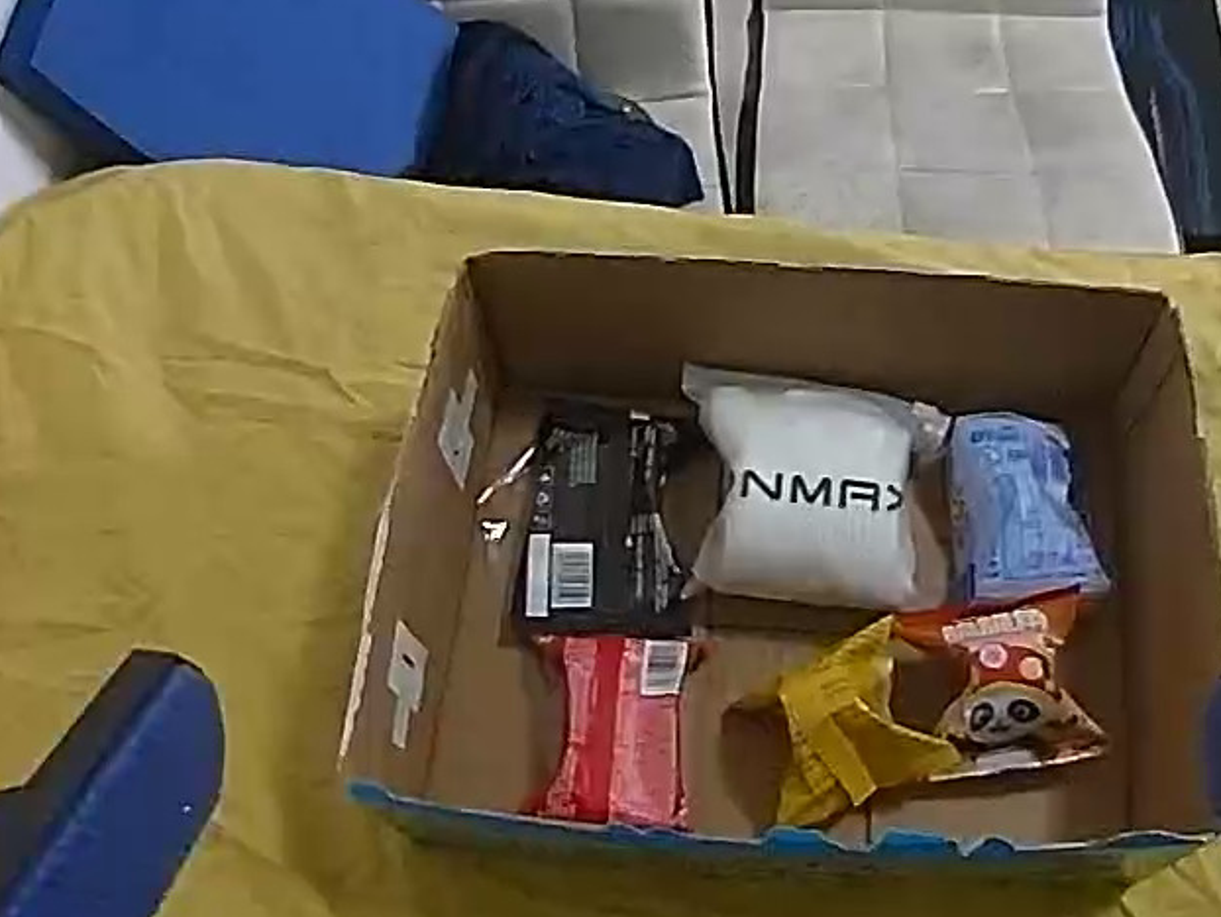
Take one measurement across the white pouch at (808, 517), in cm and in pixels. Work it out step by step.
Real span ≈ 10.2 cm
Edges: (799, 602), (824, 385)
Apparent span = √((824 − 799)² + (602 − 385)²) = 218 px
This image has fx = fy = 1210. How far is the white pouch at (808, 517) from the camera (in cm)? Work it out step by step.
Depth = focal length × real span / apparent span = 1210 × 10.2 / 218 = 56.6 cm
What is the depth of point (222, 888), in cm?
44.6
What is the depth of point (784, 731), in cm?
51.2
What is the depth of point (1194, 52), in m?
1.663
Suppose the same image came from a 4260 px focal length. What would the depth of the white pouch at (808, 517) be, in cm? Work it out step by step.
Depth = focal length × real span / apparent span = 4260 × 10.2 / 218 = 199.3 cm
